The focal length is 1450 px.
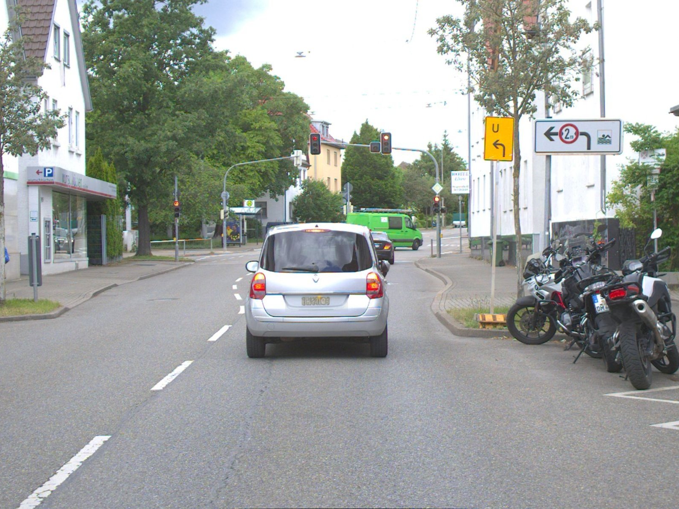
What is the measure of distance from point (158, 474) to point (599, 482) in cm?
270

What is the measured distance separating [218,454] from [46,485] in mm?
1531

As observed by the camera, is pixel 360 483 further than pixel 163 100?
No

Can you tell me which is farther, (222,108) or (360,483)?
(222,108)

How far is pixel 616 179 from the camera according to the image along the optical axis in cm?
3283

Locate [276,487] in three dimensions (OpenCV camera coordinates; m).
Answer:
(-0.37, 1.38, 8.68)

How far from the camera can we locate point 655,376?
1364cm

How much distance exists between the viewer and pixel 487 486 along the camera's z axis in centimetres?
882

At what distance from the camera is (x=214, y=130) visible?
72665mm

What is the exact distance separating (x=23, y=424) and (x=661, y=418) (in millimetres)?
5159

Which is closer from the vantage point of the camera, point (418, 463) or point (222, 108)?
point (418, 463)

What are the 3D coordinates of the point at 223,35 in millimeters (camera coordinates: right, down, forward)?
(-6096, -11471, 76615)

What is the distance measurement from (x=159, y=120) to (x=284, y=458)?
63.7 m

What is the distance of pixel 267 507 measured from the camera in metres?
7.96

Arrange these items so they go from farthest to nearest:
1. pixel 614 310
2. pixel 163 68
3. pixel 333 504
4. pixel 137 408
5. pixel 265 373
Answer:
pixel 163 68
pixel 265 373
pixel 614 310
pixel 137 408
pixel 333 504

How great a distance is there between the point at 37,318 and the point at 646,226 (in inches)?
510

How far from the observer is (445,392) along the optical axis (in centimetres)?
1365

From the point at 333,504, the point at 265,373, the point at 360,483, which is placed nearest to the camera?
the point at 333,504

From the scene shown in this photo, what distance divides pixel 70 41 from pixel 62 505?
45.3m

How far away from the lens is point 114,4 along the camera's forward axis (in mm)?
74804

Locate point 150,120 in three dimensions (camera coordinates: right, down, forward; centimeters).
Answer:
(-936, -662, 7207)

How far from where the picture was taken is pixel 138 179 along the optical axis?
72855 mm

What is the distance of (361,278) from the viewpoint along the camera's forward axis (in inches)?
639
